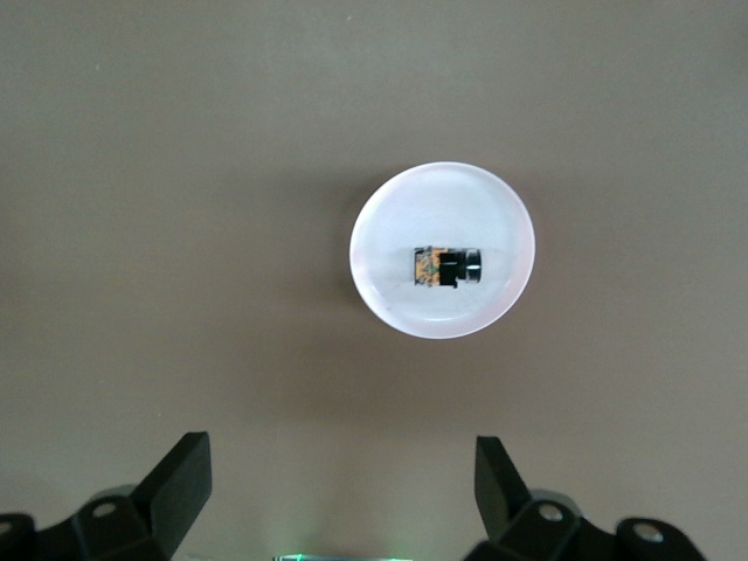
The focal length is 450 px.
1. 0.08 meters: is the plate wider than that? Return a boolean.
true
